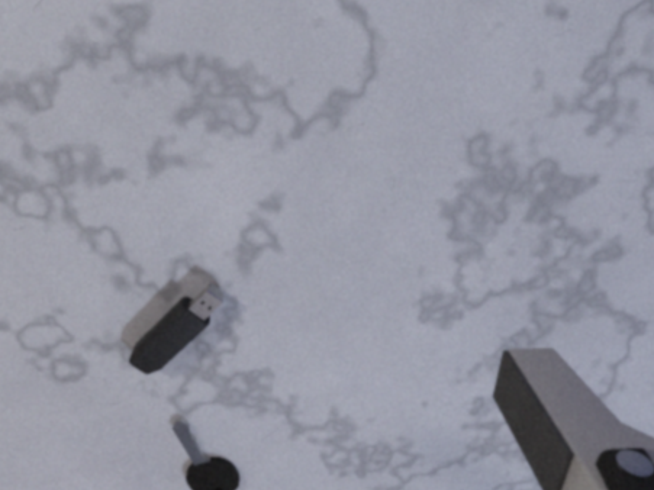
> how far apart the key seen at (206, 468) and the spot at (370, 218)
Roughly 150 millimeters in a straight line.
> distance camera the plug seen at (176, 331)
Roughly 222 millimeters.
> Work out how far the key seen at (206, 468) is from the camera's viewpoint.
It's roughly 269 millimeters from the lens.
> how far away is the spot at (34, 293) from the camera in this shot
Somewhere near 219 millimeters.
